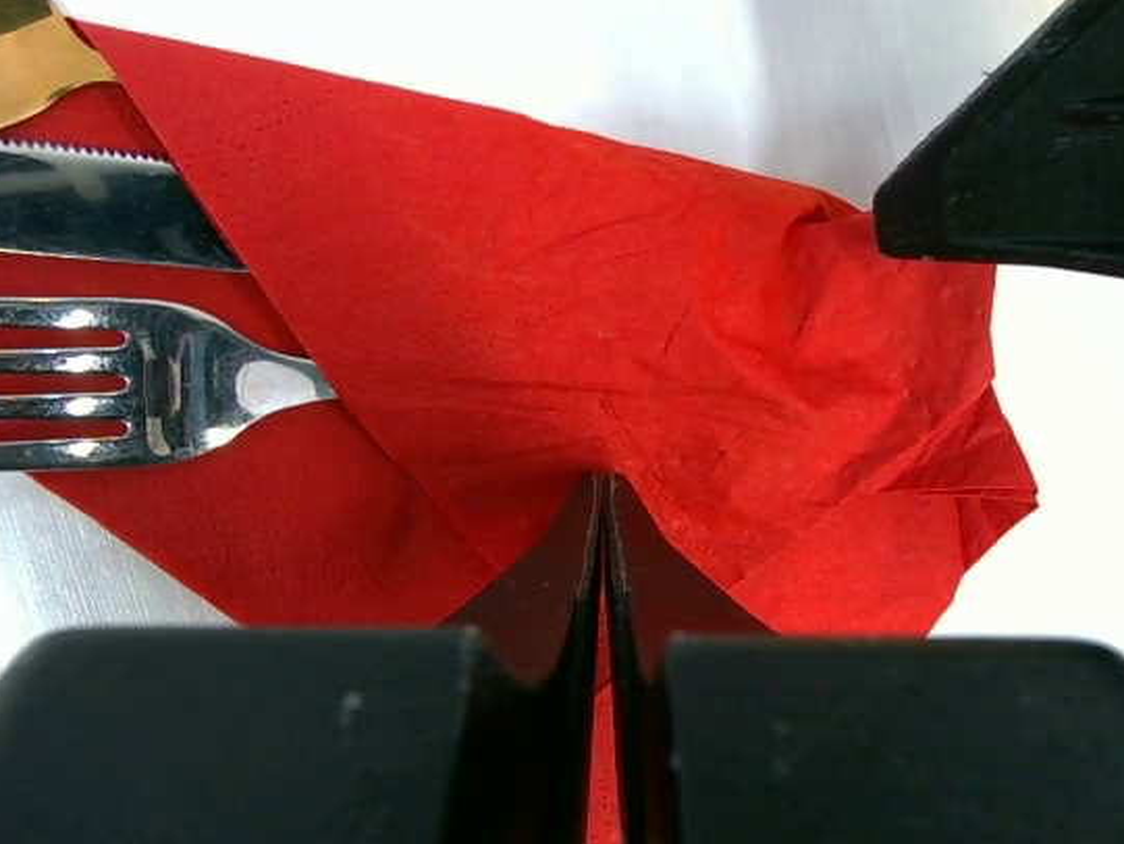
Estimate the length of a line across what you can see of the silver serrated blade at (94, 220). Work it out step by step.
Actual span ≈ 1.7 cm
Endpoints: (91, 259), (101, 151)
Apparent span = √((101 - 91)² + (259 - 151)²) = 108 px
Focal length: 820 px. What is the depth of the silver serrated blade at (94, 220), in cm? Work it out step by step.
Distance = focal length · actual span / apparent span = 820 · 1.7 / 108 = 12.9 cm
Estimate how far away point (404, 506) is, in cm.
14.4
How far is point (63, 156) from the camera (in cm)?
12.5
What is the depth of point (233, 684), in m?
0.033
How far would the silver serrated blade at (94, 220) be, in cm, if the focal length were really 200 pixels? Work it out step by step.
Distance = focal length · actual span / apparent span = 200 · 1.7 / 108 = 3.1 cm
